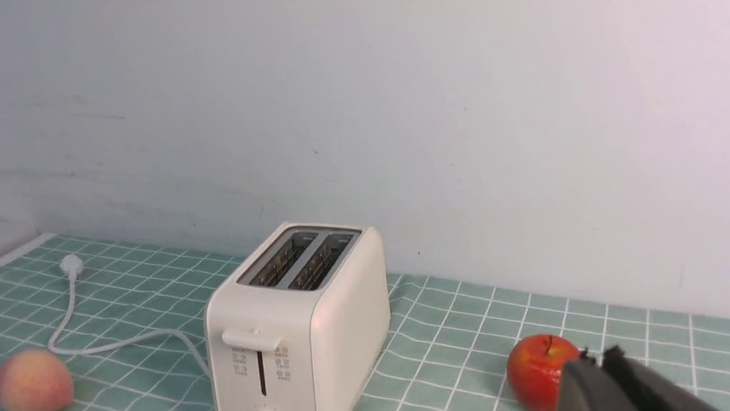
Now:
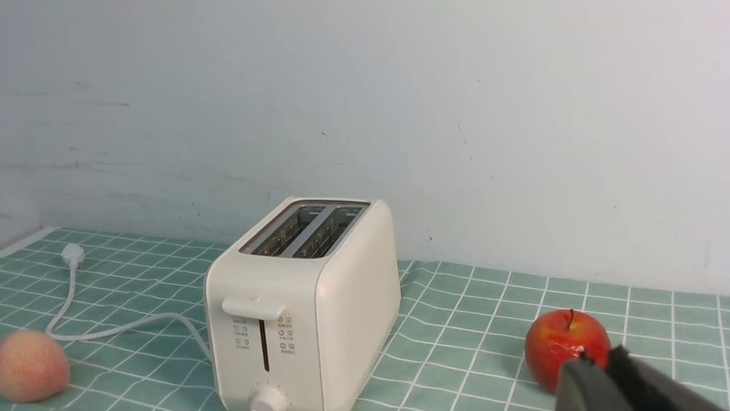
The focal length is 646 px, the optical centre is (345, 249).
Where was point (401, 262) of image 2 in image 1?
[391, 276]
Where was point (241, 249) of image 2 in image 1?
[239, 280]
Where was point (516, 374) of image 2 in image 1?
[498, 392]
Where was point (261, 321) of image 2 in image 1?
[259, 351]
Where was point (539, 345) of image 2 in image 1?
[520, 369]
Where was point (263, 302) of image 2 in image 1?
[260, 334]
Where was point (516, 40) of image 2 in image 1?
[502, 70]
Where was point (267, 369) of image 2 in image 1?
[264, 394]
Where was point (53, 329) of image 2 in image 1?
[55, 343]
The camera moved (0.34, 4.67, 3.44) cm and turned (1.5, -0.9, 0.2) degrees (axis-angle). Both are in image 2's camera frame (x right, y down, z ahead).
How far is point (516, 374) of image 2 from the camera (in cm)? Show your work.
Same point in image 1: (498, 392)
Lens distortion: small
Without the rotation = (498, 392) rotated by (-1.5, 0.9, -0.2) degrees = (510, 410)
Disparity in y = 410 − 374 = 36 px
Pixels from centre = 410 − 249 = 161 px
Depth = (focal length × move down − pixels from centre × move ahead) ÷ disparity = (646 × 4.67 − 161 × 3.44) ÷ 36 = (3016.82 − 553.84) ÷ 36 = 2462.98 ÷ 36 = 68.4 cm
